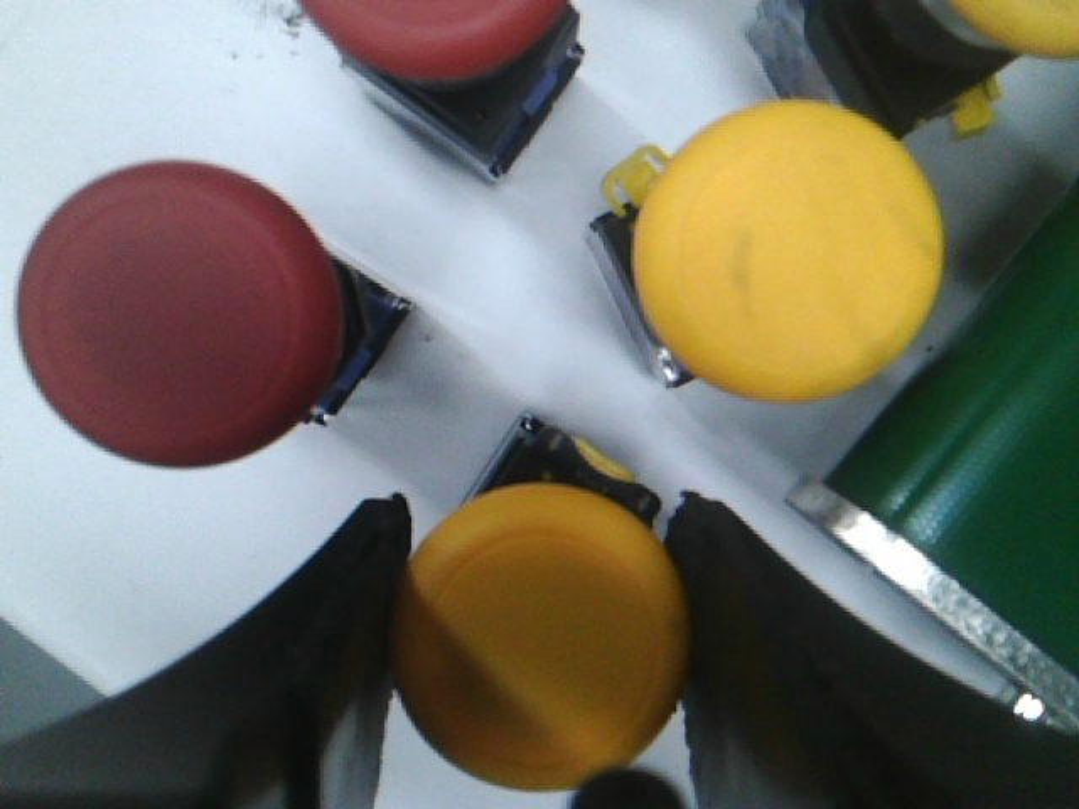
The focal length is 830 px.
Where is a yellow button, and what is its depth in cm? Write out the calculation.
Location: (788, 240)
Opposite edges: (681, 360), (898, 143)
Apparent span = sqrt((898 - 681)^2 + (360 - 143)^2) = 307 px
Physical span ≈ 3.8 cm
Distance = focal length * physical span / apparent span = 830 * 3.8 / 307 = 10.3 cm
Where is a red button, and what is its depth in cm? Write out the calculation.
Location: (181, 327)
Opposite edges: (180, 162), (180, 464)
Apparent span = 464 - 162 = 302 px
Physical span ≈ 3.7 cm
Distance = focal length * physical span / apparent span = 830 * 3.7 / 302 = 10.2 cm
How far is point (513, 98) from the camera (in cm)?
14.0
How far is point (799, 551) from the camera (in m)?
0.18
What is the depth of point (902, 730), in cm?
6.1
